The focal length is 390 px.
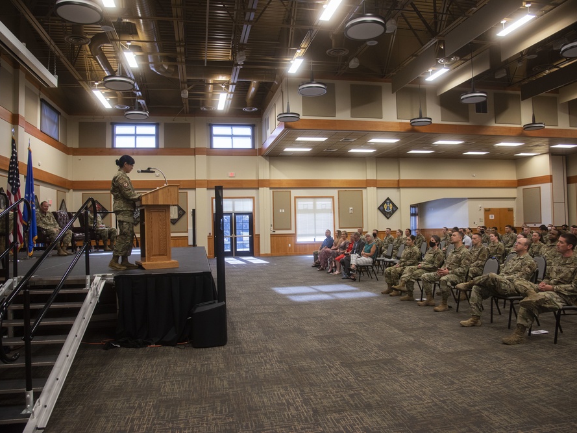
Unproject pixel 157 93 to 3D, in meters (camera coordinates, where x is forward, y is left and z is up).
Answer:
(14.42, 4.88, 4.58)

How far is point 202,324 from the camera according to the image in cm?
436

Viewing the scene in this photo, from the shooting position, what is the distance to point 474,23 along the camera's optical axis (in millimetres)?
8836

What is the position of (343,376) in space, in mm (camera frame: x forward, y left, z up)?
(3473, -491, -1427)

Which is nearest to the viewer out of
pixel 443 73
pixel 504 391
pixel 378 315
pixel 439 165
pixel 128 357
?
pixel 504 391

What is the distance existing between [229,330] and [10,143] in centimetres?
875

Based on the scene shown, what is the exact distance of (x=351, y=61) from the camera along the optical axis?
37.6ft

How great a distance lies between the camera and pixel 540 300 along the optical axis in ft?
14.0

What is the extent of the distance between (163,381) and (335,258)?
7.35 m

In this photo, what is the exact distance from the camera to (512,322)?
17.0ft

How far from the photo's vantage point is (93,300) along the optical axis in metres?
4.15

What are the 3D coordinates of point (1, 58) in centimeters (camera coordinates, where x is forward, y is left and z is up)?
(959, 713, 394)

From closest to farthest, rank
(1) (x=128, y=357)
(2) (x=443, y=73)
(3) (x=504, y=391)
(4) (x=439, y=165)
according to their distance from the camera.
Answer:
(3) (x=504, y=391) < (1) (x=128, y=357) < (2) (x=443, y=73) < (4) (x=439, y=165)

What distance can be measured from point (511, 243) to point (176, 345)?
9.22m

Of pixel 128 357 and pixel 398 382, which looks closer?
pixel 398 382

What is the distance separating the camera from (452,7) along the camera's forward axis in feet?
34.4

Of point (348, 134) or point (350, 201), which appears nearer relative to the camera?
point (348, 134)

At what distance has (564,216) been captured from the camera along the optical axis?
16977mm

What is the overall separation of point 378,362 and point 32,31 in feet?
38.3

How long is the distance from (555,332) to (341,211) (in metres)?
12.8

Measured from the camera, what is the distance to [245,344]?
175 inches

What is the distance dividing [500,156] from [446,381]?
1685 cm

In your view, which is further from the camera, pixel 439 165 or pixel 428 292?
pixel 439 165
